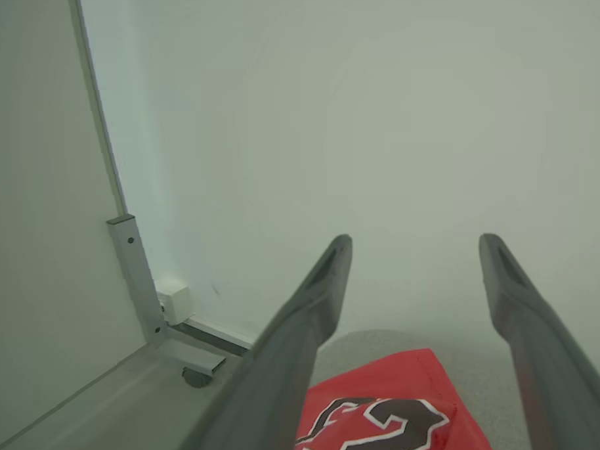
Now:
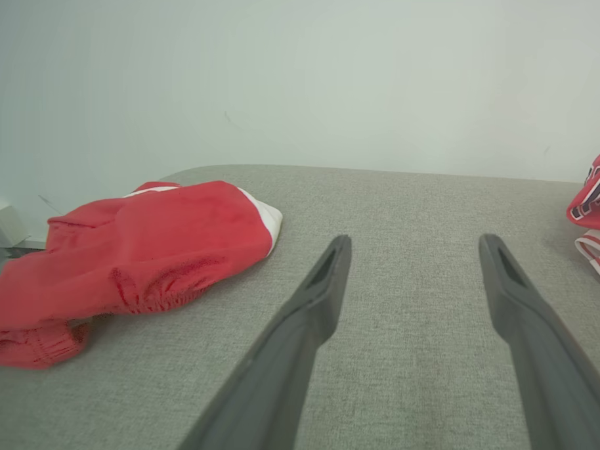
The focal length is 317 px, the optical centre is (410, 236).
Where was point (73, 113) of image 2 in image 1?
[262, 230]
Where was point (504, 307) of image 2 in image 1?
on the gripper
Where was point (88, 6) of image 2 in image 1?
[303, 146]
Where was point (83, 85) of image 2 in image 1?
[278, 210]
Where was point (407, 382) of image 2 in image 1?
out of view
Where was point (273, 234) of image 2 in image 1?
out of view
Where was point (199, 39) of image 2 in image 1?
[397, 190]
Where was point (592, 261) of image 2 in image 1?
out of view
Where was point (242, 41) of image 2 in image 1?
[441, 199]
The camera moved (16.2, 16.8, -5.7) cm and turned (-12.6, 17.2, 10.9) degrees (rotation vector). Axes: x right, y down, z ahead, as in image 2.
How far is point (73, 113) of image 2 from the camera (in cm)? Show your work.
Match in image 1: (262, 230)
Lens distortion: too large to triangulate
Depth by eye ≈ 55.4 cm
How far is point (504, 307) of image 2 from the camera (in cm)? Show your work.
Match in image 1: it moves with the camera, so can't triangulate
Depth by eye ≈ 8.2 cm
